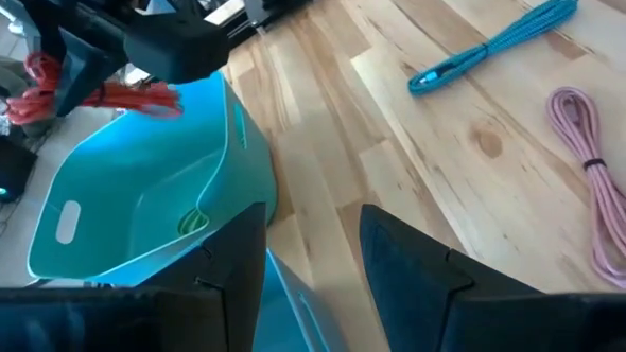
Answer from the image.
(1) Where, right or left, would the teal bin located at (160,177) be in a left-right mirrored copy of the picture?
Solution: right
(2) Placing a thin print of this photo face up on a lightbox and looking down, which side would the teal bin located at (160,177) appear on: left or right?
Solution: left
